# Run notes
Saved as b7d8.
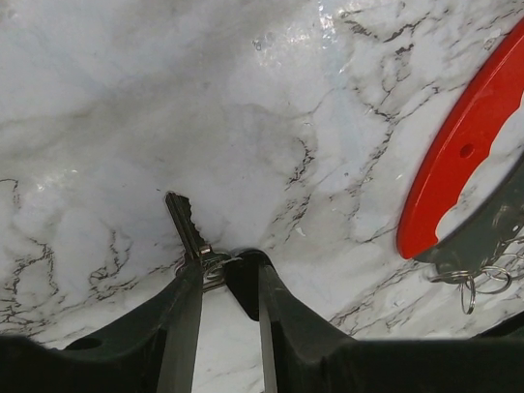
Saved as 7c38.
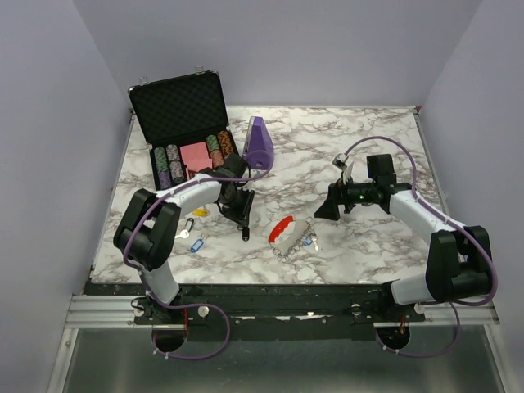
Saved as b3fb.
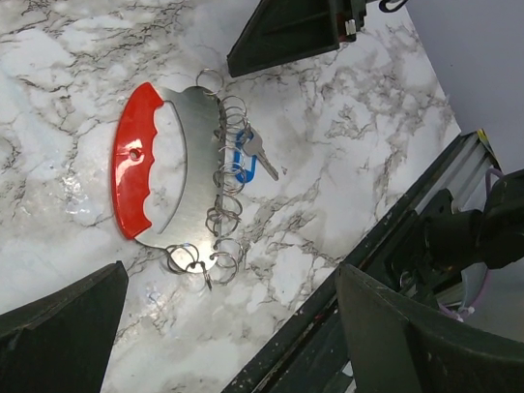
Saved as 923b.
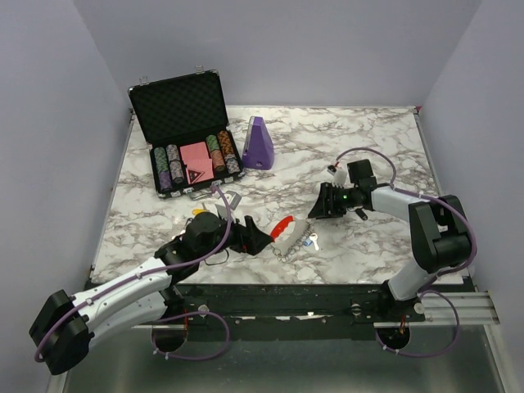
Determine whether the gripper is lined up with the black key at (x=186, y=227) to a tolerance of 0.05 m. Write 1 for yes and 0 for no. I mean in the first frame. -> 1
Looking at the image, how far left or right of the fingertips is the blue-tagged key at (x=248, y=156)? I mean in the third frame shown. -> Best guess: 0.008 m to the right.
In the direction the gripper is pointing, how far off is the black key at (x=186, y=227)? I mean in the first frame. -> Approximately 0.012 m.
